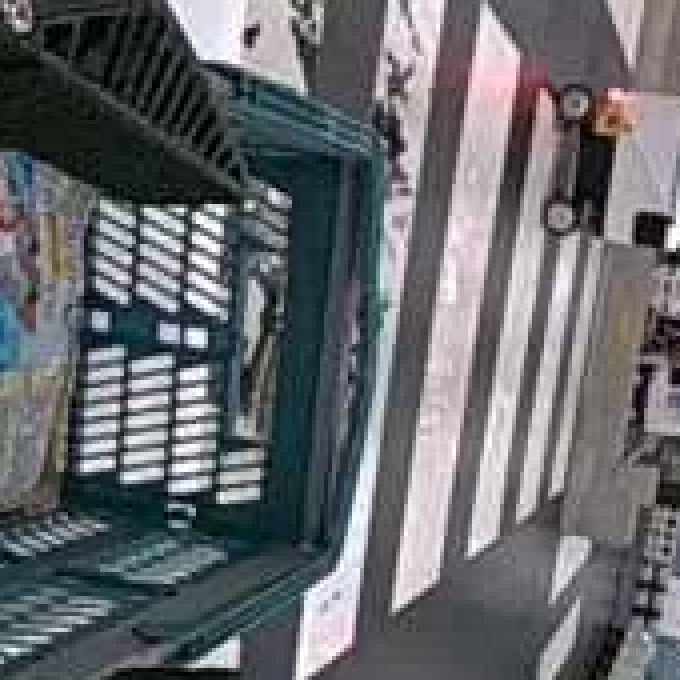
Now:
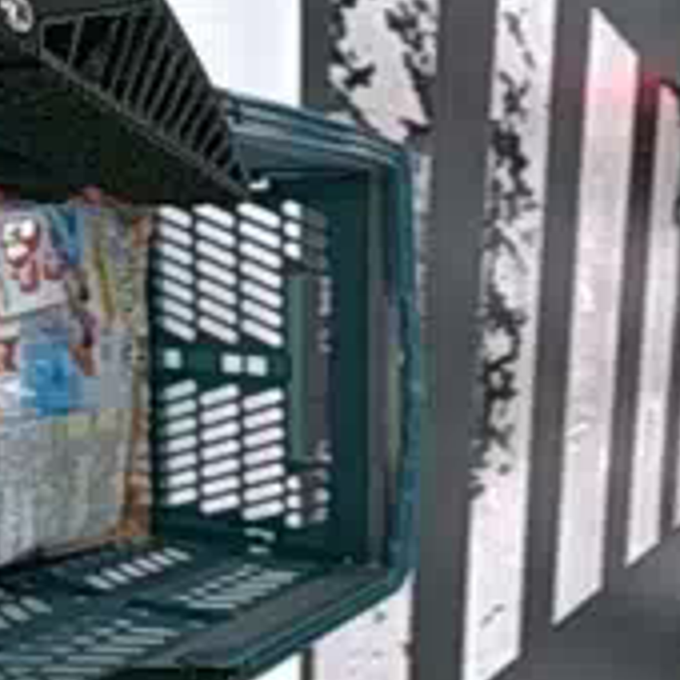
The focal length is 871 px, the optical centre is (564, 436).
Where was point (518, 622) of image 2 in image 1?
[355, 609]
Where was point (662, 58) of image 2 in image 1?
[544, 61]
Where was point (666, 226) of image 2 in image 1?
[533, 226]
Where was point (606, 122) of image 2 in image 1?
[485, 116]
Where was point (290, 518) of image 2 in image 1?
[218, 494]
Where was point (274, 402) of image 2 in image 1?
[212, 375]
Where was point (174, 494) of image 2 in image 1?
[89, 461]
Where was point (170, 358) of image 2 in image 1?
[99, 320]
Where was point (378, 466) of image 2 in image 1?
[323, 449]
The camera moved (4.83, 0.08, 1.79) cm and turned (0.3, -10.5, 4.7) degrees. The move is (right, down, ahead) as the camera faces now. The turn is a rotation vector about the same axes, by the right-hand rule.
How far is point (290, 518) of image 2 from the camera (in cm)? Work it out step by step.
Match in image 1: (218, 494)
Lens distortion: small
Corrected for the turn = (218, 494) rotated by (-0.3, 10.5, -4.7) degrees = (397, 516)
Shift in x = 397 - 290 = 107 px
Pixels from centre = 397 - 564 = -167 px
Depth = (focal length * move right - pixels from centre * move ahead) / shift = (871 * 4.83 - (-167) * 1.79) / 107 = (4206.93 - (-298.93)) / 107 = 4505.86 / 107 = 42.1 cm
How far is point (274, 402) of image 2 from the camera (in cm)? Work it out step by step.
Match in image 1: (212, 375)
Lens distortion: small
Corrected for the turn = (212, 375) rotated by (-0.3, 10.5, -4.7) degrees = (383, 404)
Shift in x = 383 - 274 = 109 px
Pixels from centre = 383 - 564 = -181 px
Depth = (focal length * move right - pixels from centre * move ahead) / shift = (871 * 4.83 - (-181) * 1.79) / 109 = (4206.93 - (-323.99)) / 109 = 4530.92 / 109 = 41.6 cm
